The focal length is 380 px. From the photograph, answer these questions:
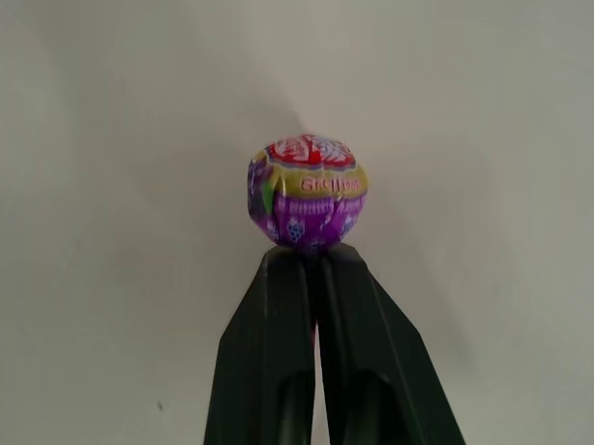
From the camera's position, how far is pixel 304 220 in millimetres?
80

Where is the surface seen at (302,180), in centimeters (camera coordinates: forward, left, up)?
(8.0, -0.1, 0.9)

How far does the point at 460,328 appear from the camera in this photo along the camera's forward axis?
114 mm

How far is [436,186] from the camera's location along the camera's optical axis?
117 mm

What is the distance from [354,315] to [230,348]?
2.2 cm

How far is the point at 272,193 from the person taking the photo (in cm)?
8.1

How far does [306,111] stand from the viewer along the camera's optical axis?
0.116 metres

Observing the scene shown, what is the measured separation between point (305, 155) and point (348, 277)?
28 millimetres

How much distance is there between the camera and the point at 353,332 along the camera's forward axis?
65mm

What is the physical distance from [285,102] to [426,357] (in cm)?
8.3

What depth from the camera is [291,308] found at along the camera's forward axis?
67 millimetres

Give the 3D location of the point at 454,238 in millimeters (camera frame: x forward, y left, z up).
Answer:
(117, -47, -5)

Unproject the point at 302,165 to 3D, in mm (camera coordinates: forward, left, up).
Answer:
(81, -1, 12)

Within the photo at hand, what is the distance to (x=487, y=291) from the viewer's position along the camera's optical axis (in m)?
0.115

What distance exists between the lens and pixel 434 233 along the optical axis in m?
0.116

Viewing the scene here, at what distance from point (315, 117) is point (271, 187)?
4.4 cm

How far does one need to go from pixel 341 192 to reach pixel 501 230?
0.064 metres
